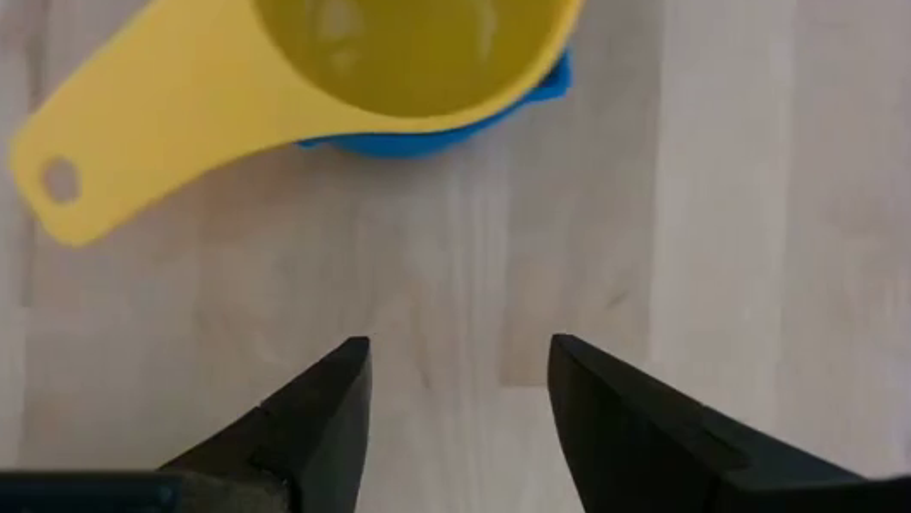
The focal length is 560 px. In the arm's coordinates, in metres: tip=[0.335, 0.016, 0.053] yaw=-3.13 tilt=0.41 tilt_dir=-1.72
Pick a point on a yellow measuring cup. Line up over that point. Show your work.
Yellow measuring cup: at (395, 18)
Where the gripper would land: (426, 334)
Gap right in the picture ≈ -0.011 m
Gap up in the picture ≈ 0.091 m
Picture right, in the arm's axes = (cos(yaw), sin(yaw)) = (cos(-3.13), sin(-3.13)) = (-1.000, -0.012)
Picture up, in the arm's axes = (-sin(yaw), cos(yaw)) = (0.012, -1.000)
Move = gap right × picture right + gap up × picture up = -0.011 × (-1.000, -0.012) + 0.091 × (0.012, -1.000) = (0.012, -0.091) m
New position = tip + move = (0.335, 0.016) + (0.012, -0.091) = (0.347, -0.075) m
Distance to move = √(0.012² + (-0.091)²) = 0.092 m
Already lined up (within 0.02 m)? 0.092 ≥ 0.02, so no
